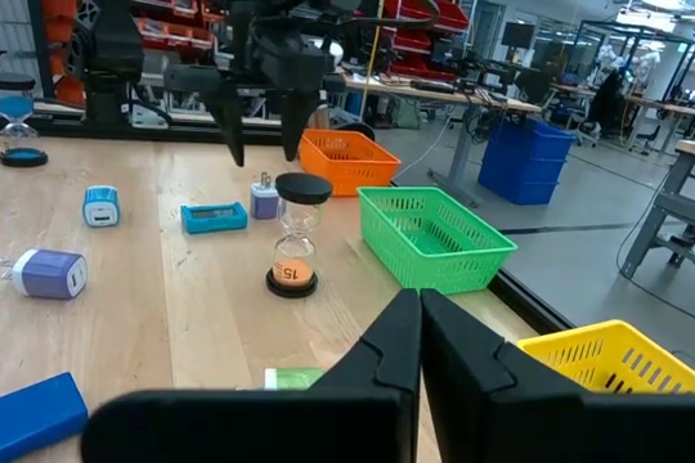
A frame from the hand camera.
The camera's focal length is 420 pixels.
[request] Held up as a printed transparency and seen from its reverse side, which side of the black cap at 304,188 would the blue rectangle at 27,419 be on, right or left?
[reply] right
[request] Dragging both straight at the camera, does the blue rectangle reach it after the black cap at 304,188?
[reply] no
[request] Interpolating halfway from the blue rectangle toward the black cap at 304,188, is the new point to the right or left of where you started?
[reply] right
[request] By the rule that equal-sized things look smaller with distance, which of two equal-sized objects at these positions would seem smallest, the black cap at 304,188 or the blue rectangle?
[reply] the black cap
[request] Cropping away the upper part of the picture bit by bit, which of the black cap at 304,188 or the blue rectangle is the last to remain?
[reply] the blue rectangle
